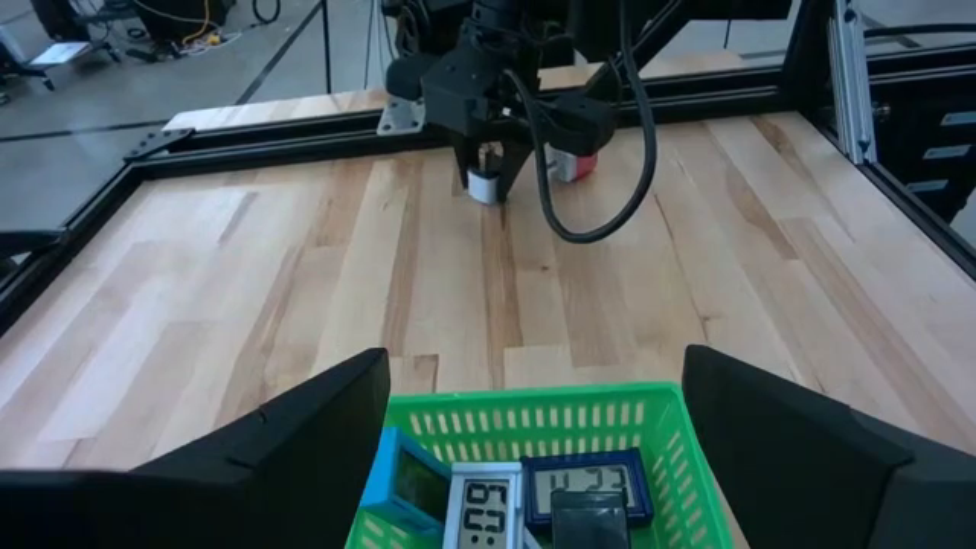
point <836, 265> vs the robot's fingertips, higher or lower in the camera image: higher
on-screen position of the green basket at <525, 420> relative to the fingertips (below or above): below
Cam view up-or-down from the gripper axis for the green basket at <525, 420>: down
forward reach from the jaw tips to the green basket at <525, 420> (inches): 4.4
